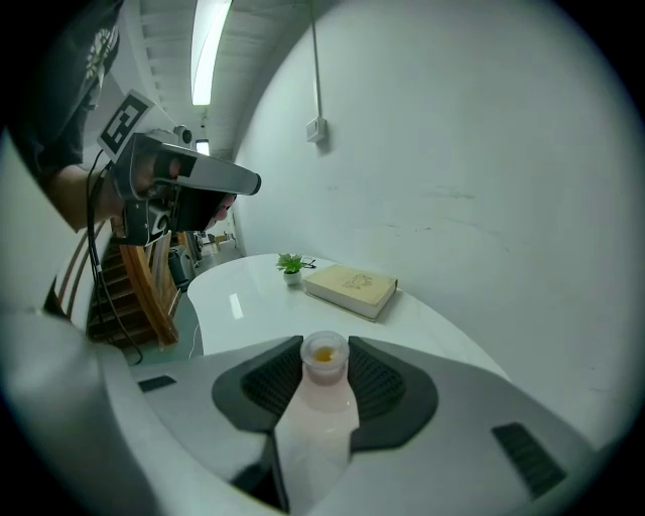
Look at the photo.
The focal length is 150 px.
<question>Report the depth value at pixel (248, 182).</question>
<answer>0.4 ft</answer>
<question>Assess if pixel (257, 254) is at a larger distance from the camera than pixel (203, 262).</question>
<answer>No</answer>
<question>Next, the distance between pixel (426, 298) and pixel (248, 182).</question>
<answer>1.6 ft</answer>
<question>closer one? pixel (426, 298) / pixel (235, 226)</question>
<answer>Pixel (426, 298)</answer>
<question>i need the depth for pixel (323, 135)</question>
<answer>1.8 ft</answer>
